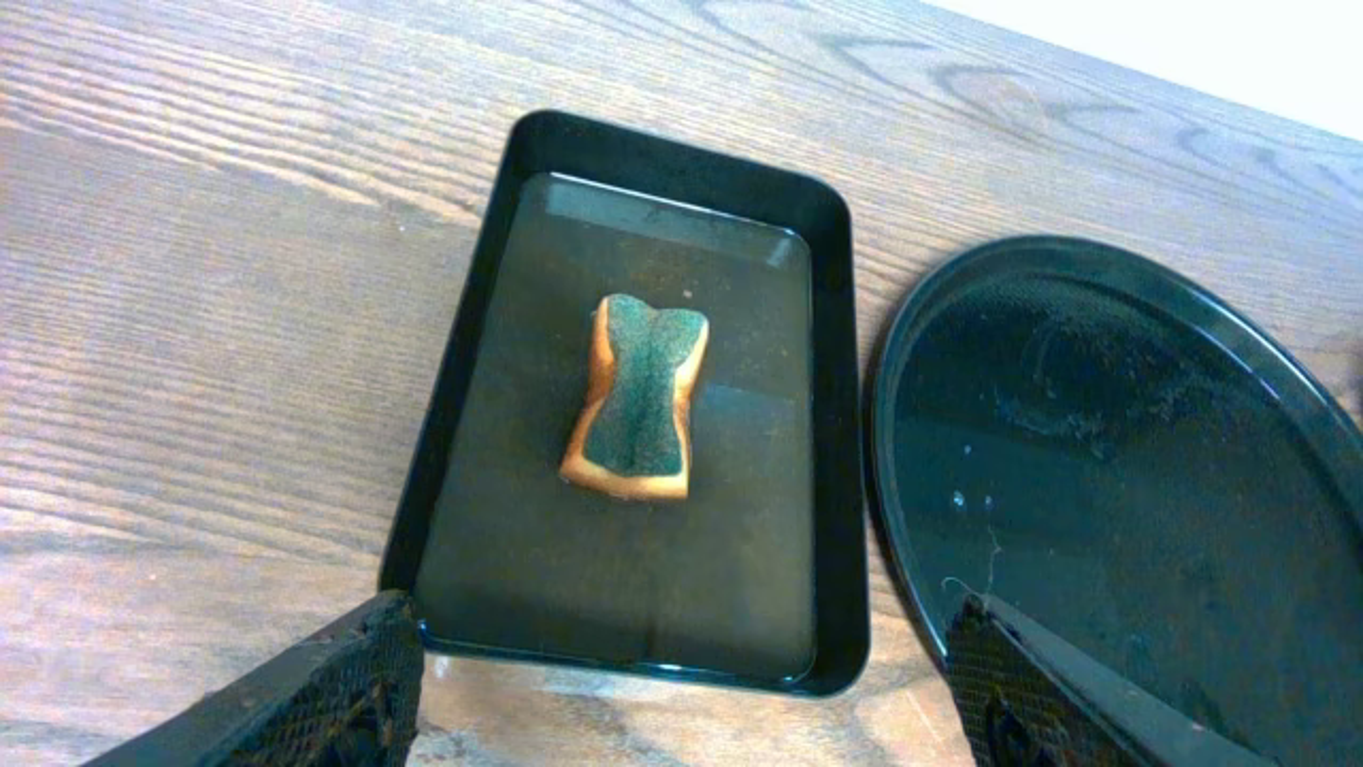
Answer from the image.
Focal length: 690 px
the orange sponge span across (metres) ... 0.05
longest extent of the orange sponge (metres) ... 0.09
